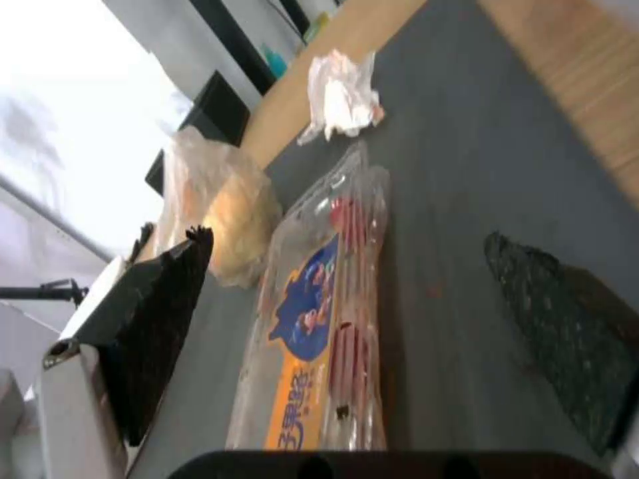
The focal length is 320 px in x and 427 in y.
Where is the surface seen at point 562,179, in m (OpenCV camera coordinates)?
(0.124, -0.023, 0.164)

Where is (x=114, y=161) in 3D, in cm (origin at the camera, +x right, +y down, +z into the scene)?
(-52.1, -14.7, 80.9)

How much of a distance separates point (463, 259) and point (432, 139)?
3.64 inches

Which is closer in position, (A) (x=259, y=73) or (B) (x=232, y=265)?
(B) (x=232, y=265)

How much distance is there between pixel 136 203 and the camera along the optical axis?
34.73 inches

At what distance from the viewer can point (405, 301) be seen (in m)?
0.20

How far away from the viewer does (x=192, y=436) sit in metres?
0.29

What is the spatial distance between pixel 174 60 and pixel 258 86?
211 millimetres

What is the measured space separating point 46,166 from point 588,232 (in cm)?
108.0

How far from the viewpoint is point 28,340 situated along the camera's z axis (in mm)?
1074

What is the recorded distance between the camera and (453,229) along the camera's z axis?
0.20 metres

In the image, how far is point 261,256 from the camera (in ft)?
1.08

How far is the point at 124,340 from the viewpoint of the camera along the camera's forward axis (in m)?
0.07

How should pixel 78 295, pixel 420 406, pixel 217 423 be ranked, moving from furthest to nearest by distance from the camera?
pixel 78 295 > pixel 217 423 > pixel 420 406

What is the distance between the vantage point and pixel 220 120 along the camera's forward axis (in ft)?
2.15

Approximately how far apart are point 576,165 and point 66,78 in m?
0.90

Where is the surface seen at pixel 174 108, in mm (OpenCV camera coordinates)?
(-298, -199, 655)

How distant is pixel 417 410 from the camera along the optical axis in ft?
0.53

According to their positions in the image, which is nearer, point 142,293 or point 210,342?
point 142,293

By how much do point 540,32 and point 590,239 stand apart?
0.14 m

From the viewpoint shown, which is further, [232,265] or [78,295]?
[78,295]

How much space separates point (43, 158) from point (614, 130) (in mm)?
1074

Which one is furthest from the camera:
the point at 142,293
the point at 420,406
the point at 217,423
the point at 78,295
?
the point at 78,295
